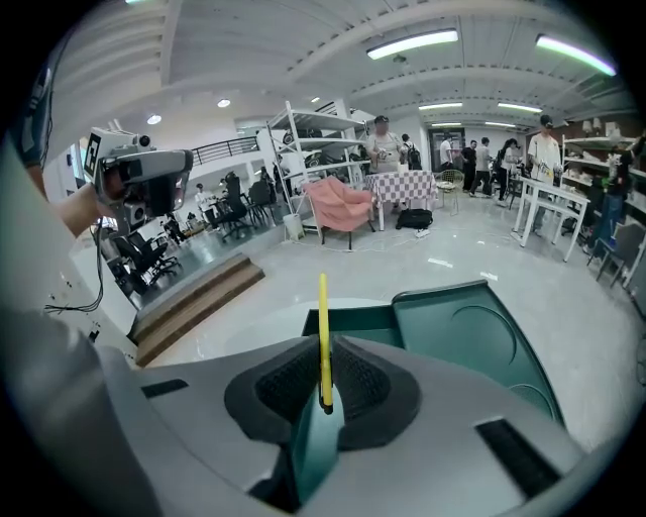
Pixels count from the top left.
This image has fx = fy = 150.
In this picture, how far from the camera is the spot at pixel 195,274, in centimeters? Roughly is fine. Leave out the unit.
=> 196
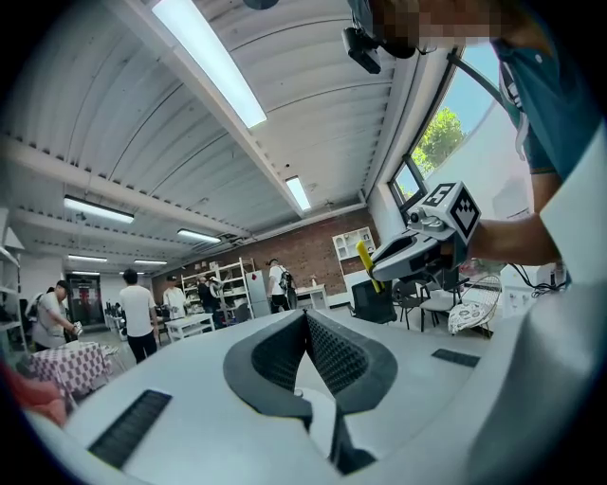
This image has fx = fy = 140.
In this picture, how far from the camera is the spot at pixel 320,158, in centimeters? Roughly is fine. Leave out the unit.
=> 270
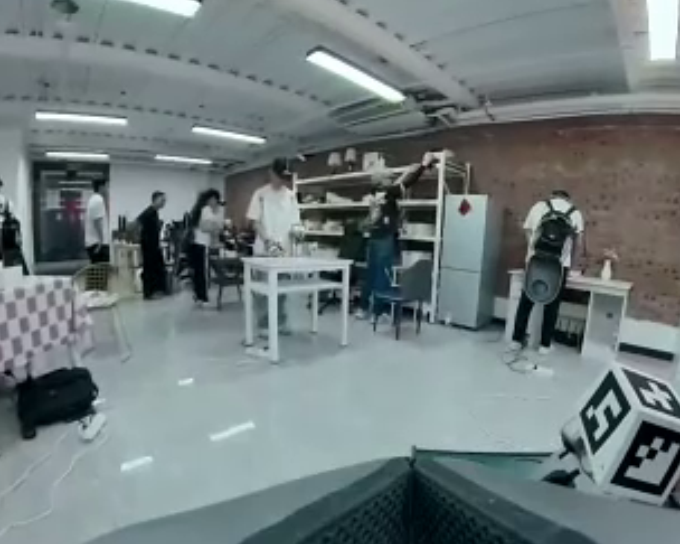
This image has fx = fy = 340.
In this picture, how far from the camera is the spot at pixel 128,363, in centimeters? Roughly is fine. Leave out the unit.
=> 302
